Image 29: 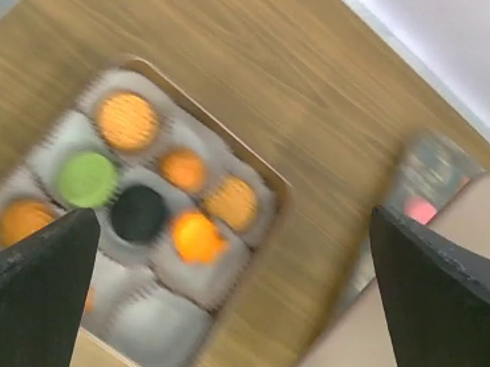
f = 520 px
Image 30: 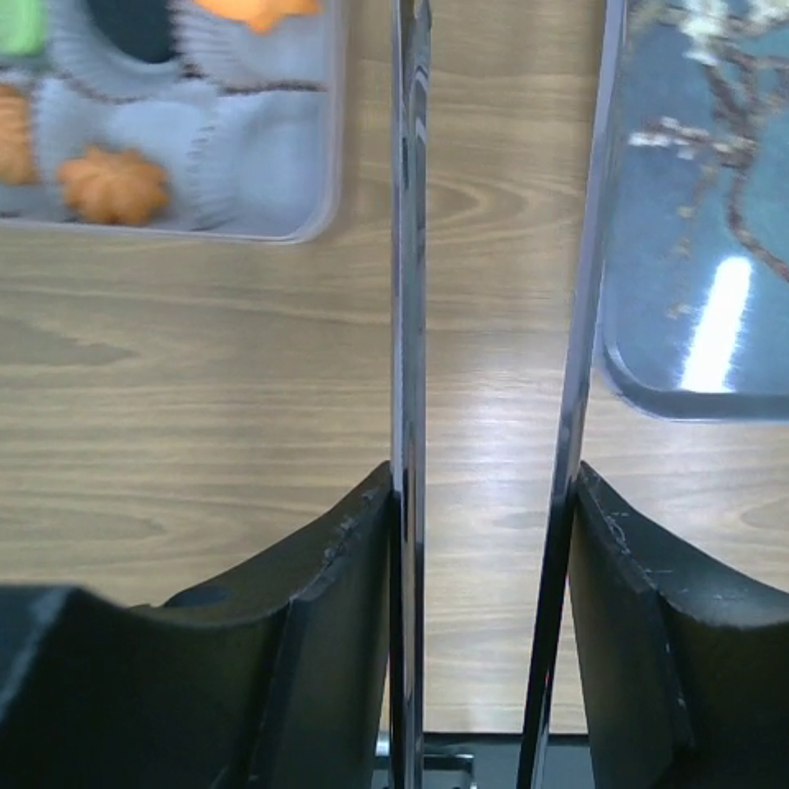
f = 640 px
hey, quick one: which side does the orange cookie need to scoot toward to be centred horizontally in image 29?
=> Right.
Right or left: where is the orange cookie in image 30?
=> Left.
